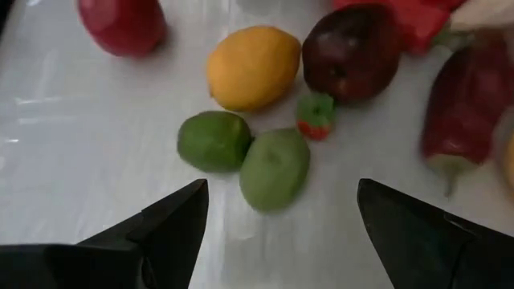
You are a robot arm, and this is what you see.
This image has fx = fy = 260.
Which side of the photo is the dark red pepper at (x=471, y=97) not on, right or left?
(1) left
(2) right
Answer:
(1) left
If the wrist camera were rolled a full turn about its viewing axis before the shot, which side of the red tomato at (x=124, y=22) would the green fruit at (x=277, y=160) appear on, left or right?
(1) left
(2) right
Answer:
(2) right
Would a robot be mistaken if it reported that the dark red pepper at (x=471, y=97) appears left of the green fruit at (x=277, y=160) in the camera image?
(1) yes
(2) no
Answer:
(1) yes
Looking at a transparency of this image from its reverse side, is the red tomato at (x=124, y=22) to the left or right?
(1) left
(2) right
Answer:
(2) right
